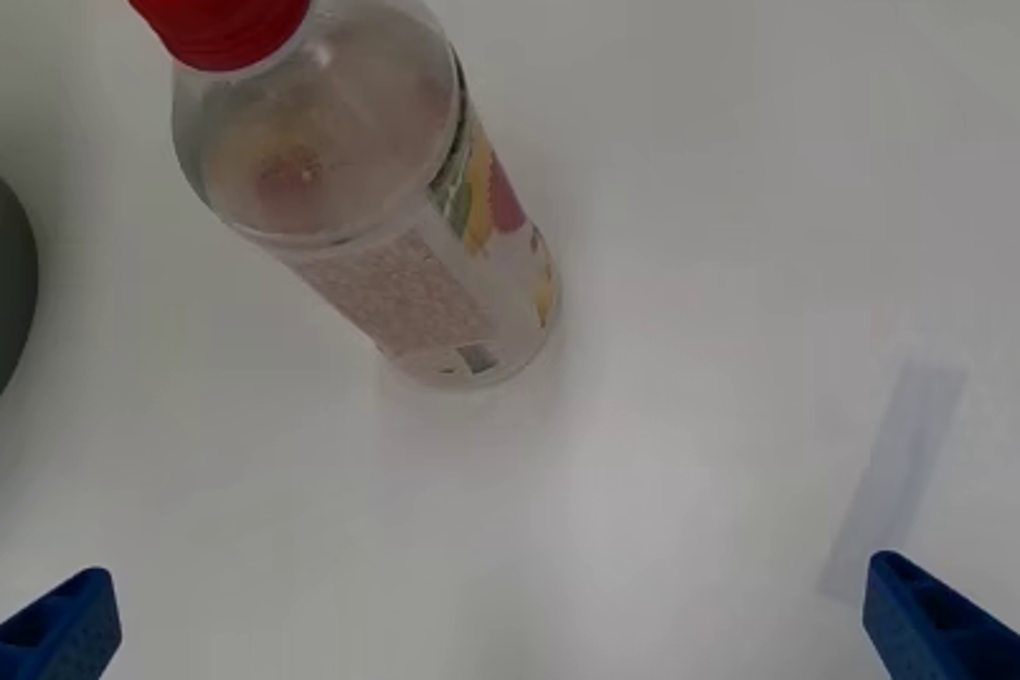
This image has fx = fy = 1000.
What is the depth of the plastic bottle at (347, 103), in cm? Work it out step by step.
True size: about 6.4 cm
Endpoints: (241, 232), (426, 10)
Apparent size = sqrt((426 - 241)^2 + (232 - 10)^2) = 289 px
Depth = focal length * true size / apparent size = 1000 * 6.4 / 289 = 22.1 cm
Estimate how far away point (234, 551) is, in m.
0.36
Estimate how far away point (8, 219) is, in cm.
39.8
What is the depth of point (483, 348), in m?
0.32
